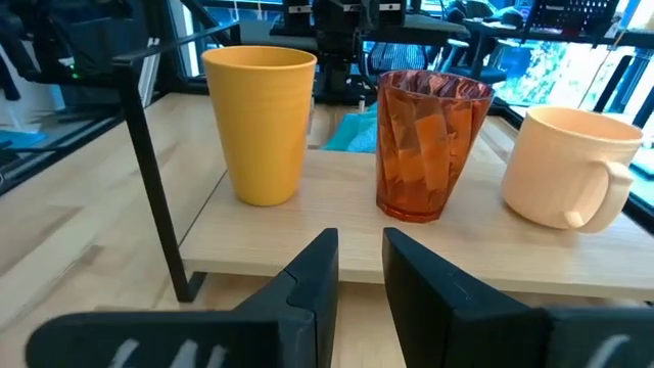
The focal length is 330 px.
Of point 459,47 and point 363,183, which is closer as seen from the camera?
point 363,183

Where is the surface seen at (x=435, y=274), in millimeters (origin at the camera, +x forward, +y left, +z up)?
(72, -22, -20)

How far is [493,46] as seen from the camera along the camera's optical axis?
307.2 centimetres

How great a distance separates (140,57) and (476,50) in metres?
3.118

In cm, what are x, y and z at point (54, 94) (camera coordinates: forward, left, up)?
(273.6, 233.8, 74.9)

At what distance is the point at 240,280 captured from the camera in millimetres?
266

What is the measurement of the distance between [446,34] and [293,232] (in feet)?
3.244

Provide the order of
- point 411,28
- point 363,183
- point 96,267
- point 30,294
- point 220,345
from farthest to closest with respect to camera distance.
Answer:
point 411,28 → point 363,183 → point 96,267 → point 30,294 → point 220,345

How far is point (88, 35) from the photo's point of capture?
71.1cm

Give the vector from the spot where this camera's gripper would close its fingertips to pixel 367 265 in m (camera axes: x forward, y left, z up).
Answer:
(0.128, -0.013, -0.040)

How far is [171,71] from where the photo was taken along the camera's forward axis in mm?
698

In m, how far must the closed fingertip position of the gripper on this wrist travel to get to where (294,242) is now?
0.149

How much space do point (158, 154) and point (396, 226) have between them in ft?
1.163

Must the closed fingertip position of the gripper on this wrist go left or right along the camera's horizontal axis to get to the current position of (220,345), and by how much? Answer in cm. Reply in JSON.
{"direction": "left", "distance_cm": 2.3}

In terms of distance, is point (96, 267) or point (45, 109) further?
point (45, 109)

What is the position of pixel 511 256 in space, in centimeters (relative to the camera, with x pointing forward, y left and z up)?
(26.0, -14.0, -5.7)

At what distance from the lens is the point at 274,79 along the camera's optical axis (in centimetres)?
22.2

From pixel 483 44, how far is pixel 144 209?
2970 mm

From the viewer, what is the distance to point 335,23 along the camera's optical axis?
0.513 metres

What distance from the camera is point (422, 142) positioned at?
24.4cm

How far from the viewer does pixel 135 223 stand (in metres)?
0.320

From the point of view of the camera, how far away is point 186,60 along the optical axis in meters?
0.766

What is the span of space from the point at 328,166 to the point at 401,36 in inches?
31.50

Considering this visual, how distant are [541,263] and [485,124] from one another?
0.488 meters

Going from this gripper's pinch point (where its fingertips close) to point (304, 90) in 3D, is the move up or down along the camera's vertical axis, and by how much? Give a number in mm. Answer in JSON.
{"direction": "up", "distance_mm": 88}

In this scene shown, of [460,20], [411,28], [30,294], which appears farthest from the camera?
[460,20]

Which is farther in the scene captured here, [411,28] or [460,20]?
[460,20]
